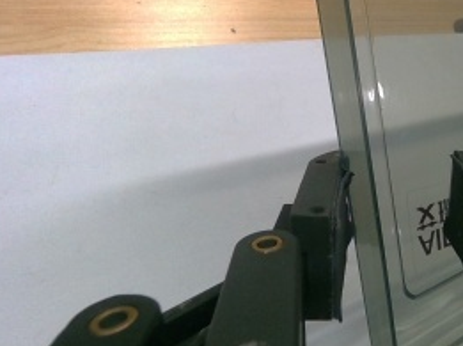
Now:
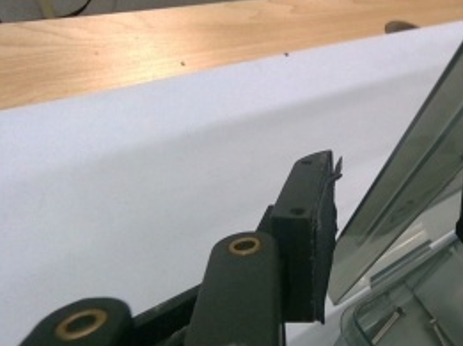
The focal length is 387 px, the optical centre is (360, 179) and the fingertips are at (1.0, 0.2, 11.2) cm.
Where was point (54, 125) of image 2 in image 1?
[81, 82]
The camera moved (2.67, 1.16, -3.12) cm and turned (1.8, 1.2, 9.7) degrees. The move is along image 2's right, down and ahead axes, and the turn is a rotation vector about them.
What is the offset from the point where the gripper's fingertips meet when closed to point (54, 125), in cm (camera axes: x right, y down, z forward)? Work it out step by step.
Match in image 1: (81, 82)
Lens distortion: small
Corrected for the turn = (81, 82) rotated by (-1.8, -1.2, -9.7) degrees = (59, 143)
Shift in y = 143 − 125 = 18 px
Pixels from centre = 143 − 179 = -36 px
Depth = (focal length × move down − pixels from centre × move ahead) ÷ shift = (387 × 1.16 − (-36) × (-3.12)) ÷ 18 = (448.92 − 112.32) ÷ 18 = 336.6 ÷ 18 = 18.7 cm
Right of the camera ≈ -15.0 cm
Down from the camera ≈ -2.7 cm
From the fingertips = (right, down, depth) − fingertips = (-15.0, -2.7, 18.7) − (1.0, 0.2, 11.2) = (-16.0, -2.9, 7.5) cm
Would closing now pinch that exact spot? no
